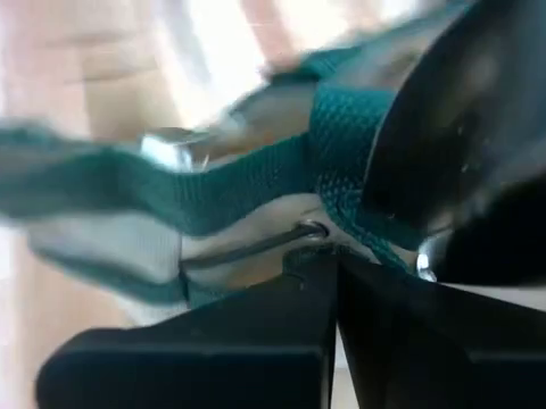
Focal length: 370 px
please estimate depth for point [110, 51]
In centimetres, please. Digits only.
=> 27.1
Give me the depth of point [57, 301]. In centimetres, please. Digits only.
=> 18.7
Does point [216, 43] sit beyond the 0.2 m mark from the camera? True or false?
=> True
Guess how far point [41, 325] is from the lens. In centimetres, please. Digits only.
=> 18.1
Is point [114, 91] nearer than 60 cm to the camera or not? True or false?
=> True
